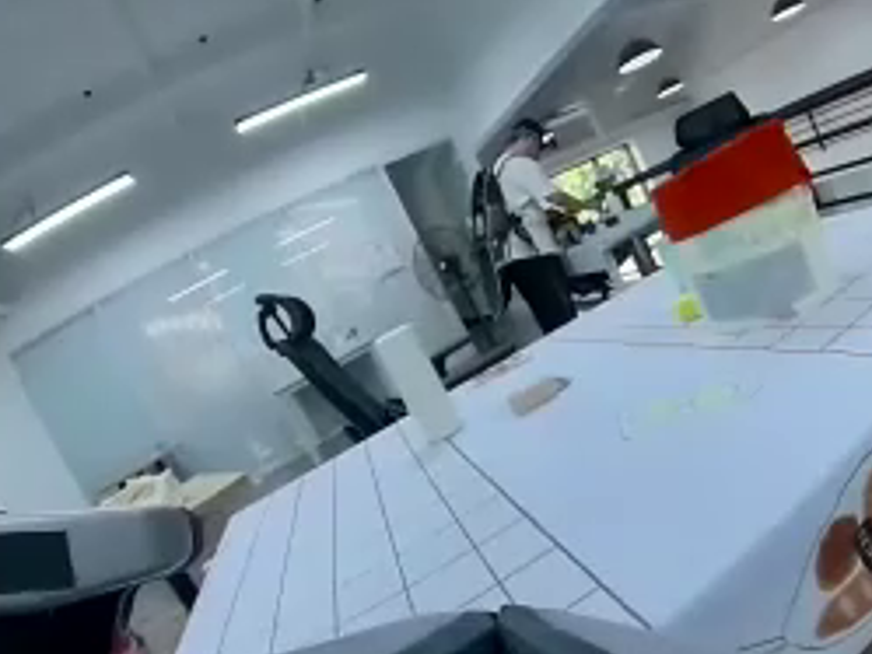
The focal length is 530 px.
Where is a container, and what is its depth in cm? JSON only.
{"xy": [740, 222], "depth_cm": 54.9}
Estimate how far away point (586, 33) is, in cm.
359.9
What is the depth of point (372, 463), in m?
0.834
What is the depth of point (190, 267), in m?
4.575
